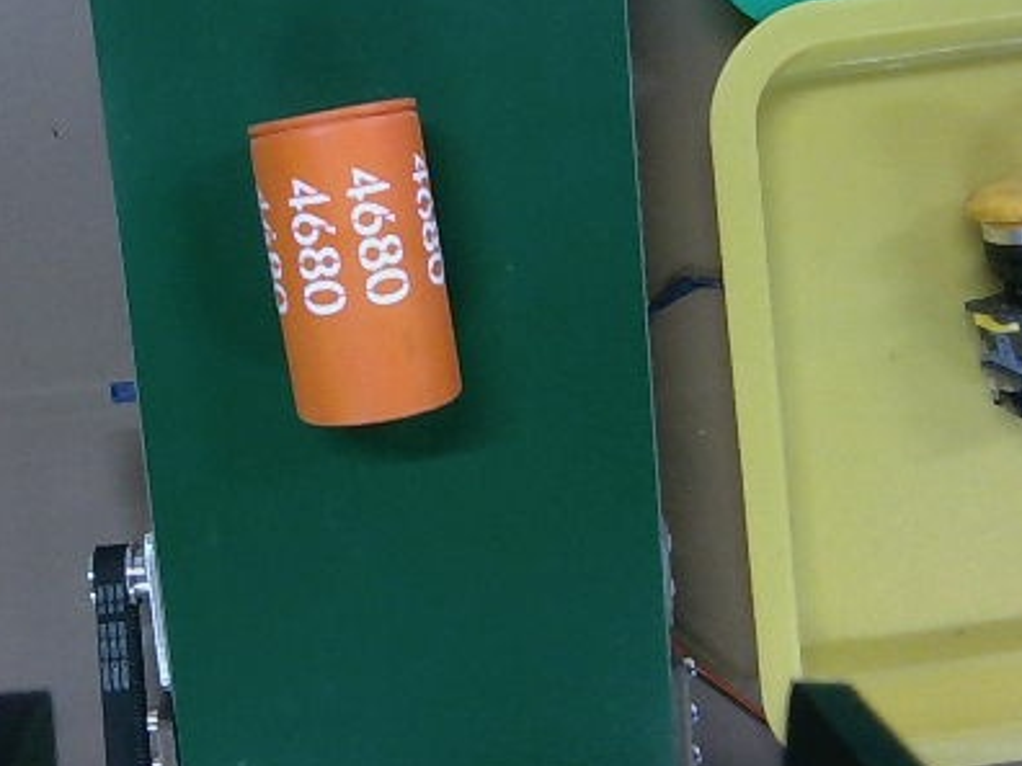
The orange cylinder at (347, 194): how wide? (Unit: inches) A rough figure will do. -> 2
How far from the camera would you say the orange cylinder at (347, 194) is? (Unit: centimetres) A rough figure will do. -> 30
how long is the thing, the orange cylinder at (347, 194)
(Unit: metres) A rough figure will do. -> 0.08
